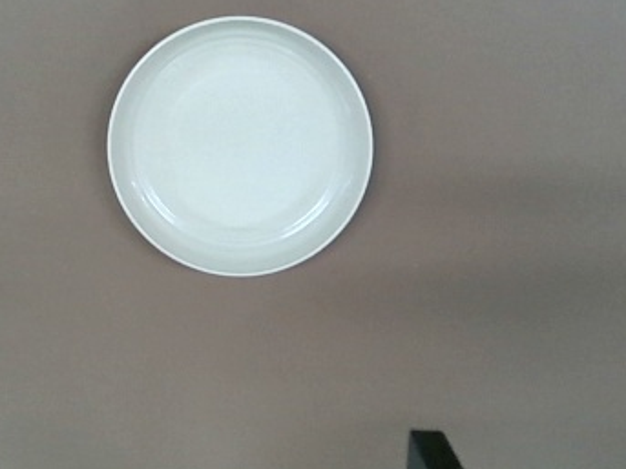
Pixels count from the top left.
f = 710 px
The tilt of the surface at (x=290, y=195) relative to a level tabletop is 3°.
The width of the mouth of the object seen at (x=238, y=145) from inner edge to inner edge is 0.19 m.
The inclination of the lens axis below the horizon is 71°.
